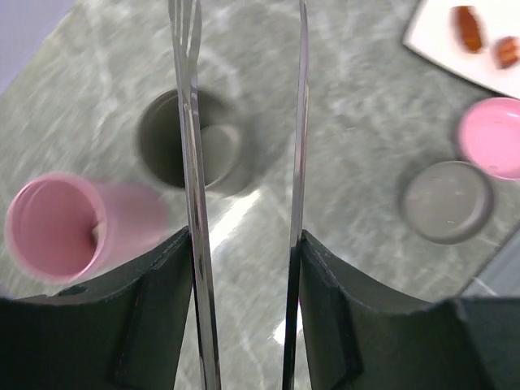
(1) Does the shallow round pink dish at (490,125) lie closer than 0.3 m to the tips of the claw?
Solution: No.
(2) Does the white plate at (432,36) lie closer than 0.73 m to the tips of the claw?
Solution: Yes.
